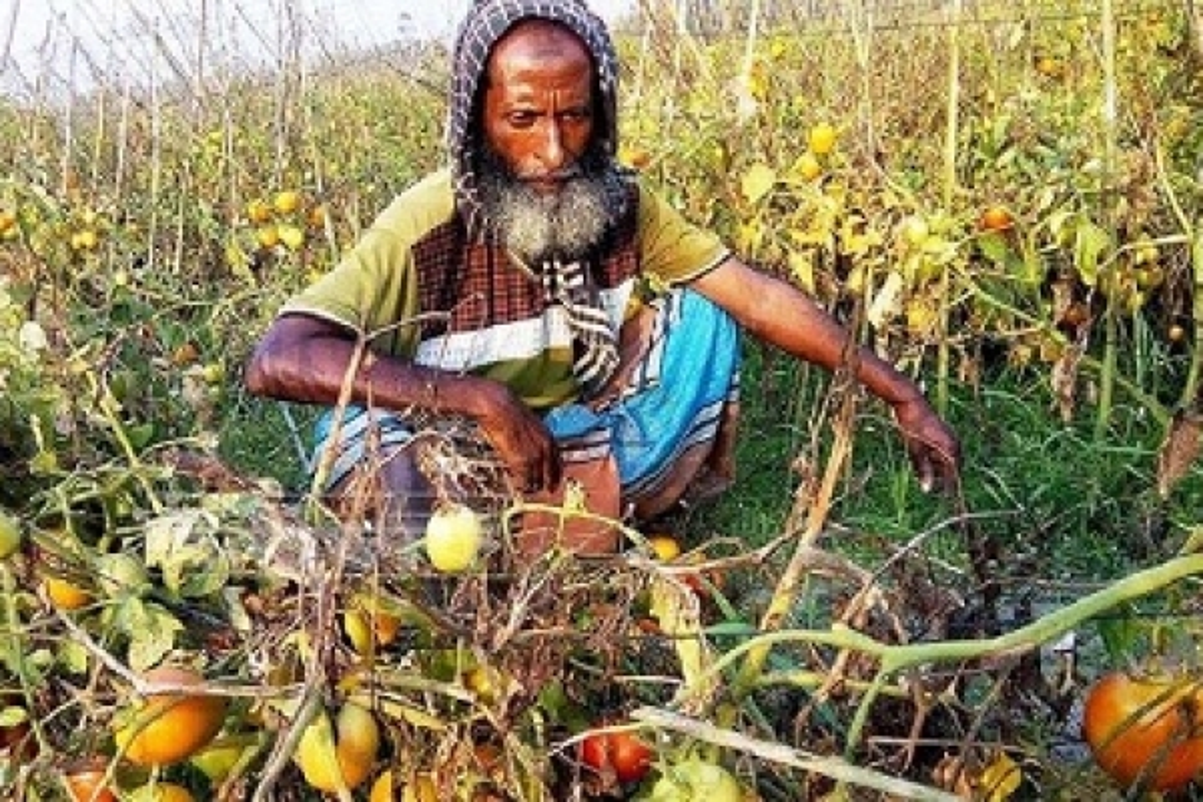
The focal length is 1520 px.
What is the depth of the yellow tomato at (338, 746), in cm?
101.0
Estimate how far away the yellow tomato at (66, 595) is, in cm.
114.9
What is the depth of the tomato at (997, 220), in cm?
235.0
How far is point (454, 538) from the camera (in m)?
0.980
